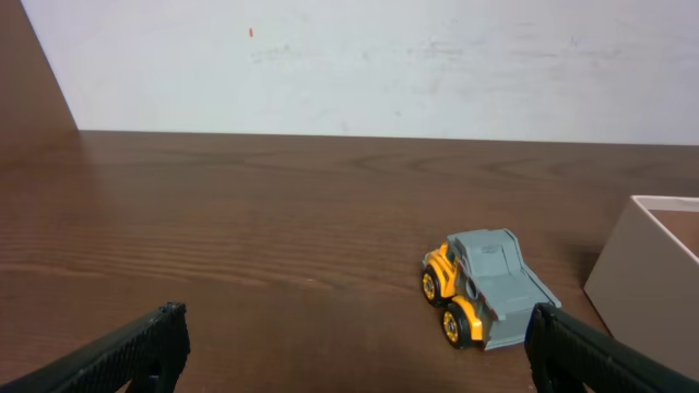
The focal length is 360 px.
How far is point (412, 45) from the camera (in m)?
0.533
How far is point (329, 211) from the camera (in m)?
0.431
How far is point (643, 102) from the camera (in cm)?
54.3
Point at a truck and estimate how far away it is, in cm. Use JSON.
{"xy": [486, 288], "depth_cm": 24.3}
